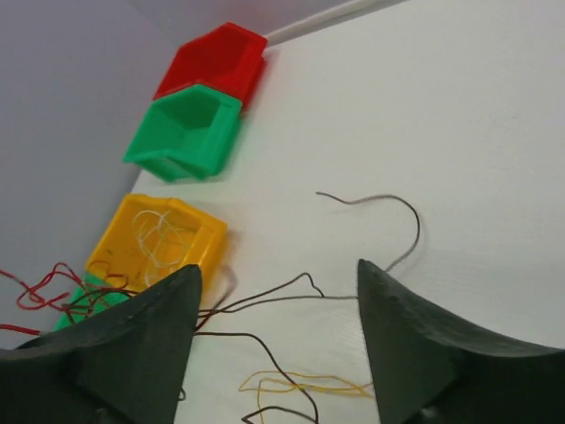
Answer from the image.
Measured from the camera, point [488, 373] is 4.8 cm away.
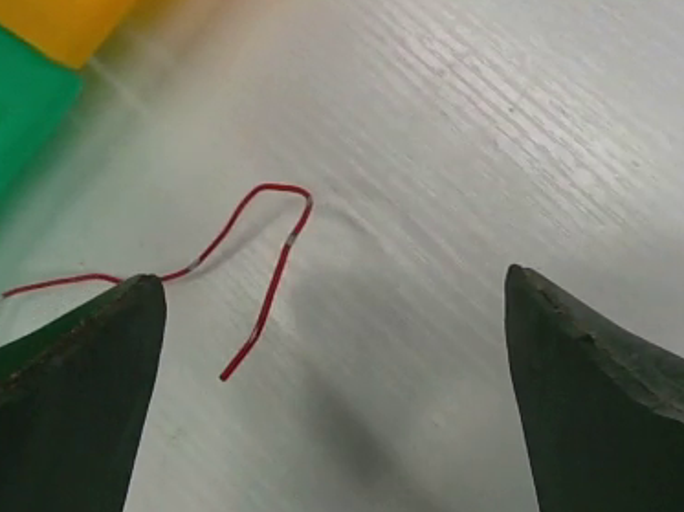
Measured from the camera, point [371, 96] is 17.0 cm away.
